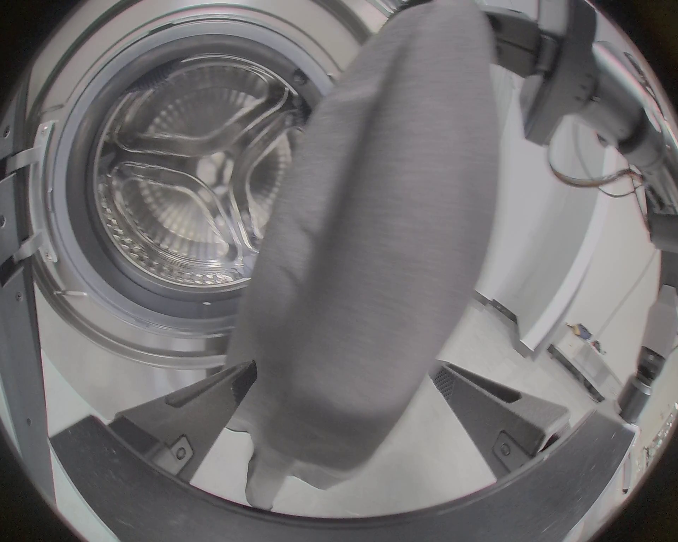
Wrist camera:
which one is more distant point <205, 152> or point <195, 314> That's point <205, 152>.
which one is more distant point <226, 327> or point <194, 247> That's point <194, 247>.
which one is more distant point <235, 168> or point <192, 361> That's point <235, 168>.
